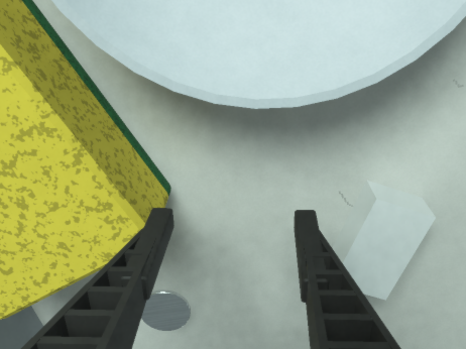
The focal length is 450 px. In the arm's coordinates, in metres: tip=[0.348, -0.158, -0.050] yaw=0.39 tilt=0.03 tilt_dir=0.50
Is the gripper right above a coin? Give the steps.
Coin: at (165, 311)
Spot straight below the gripper: (236, 171)
Offset right in the image ≈ -0.034 m
Offset up in the image ≈ -0.072 m
Image right, in the arm's axes = (cos(yaw), sin(yaw)) = (cos(0.39), sin(0.39)) = (0.925, 0.380)
Image up, in the arm's axes = (-sin(yaw), cos(yaw)) = (-0.380, 0.925)
Move = offset right × image right + offset up × image up = -0.034 × (0.925, 0.380) + (-0.072) × (-0.380, 0.925) = (-0.004, -0.080) m
New position = tip + move = (0.348, -0.158) + (-0.004, -0.080) = (0.344, -0.238) m
Distance to move = √((-0.004)² + (-0.080)²) = 0.080 m
Lined up (within 0.02 m)? 0.080 ≥ 0.02, so no
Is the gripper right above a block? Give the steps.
Block: at (381, 237)
Spot straight below the gripper: (236, 171)
Offset right in the image ≈ 0.059 m
Offset up in the image ≈ -0.022 m
Image right, in the arm's axes = (cos(yaw), sin(yaw)) = (cos(0.39), sin(0.39)) = (0.925, 0.380)
Image up, in the arm's axes = (-sin(yaw), cos(yaw)) = (-0.380, 0.925)
Move = offset right × image right + offset up × image up = 0.059 × (0.925, 0.380) + (-0.022) × (-0.380, 0.925) = (0.063, 0.002) m
New position = tip + move = (0.348, -0.158) + (0.063, 0.002) = (0.411, -0.156) m
Distance to move = √(0.063² + 0.002²) = 0.063 m
Lined up (within 0.02 m)? 0.063 ≥ 0.02, so no
